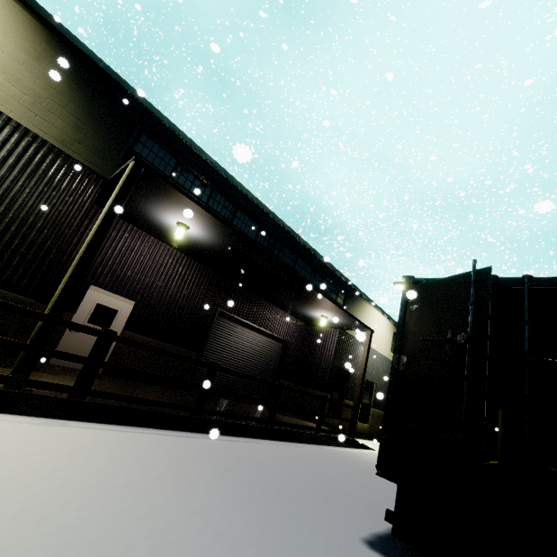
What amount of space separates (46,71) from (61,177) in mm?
2476

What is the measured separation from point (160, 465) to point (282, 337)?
1154 cm

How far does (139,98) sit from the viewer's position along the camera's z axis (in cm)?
827

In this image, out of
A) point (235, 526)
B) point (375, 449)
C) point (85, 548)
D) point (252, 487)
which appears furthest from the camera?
point (375, 449)

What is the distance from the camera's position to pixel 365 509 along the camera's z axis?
4739mm

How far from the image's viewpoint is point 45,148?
22.4 ft

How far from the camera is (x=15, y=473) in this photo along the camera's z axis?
2.81 m

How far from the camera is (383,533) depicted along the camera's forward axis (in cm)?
402

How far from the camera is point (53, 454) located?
11.1 feet

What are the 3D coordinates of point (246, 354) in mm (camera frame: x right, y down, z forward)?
(-1553, 3698, 13922)

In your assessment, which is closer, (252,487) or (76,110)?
(252,487)

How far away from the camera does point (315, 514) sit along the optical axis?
394 cm

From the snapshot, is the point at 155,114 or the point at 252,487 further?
the point at 155,114

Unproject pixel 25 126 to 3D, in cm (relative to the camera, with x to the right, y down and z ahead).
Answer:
(-573, -345, 659)

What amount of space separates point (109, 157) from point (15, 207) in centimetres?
250

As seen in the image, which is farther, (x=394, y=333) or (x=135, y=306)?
(x=394, y=333)

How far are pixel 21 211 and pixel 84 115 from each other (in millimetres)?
2932

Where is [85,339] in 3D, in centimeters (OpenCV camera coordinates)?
(-603, 192, 908)

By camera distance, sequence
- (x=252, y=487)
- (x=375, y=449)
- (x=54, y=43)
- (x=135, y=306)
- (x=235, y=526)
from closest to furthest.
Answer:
1. (x=235, y=526)
2. (x=252, y=487)
3. (x=54, y=43)
4. (x=135, y=306)
5. (x=375, y=449)

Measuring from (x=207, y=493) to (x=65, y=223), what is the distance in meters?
6.84

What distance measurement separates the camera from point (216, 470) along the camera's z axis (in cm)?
446

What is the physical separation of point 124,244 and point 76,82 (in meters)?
4.57

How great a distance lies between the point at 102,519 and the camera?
2502mm
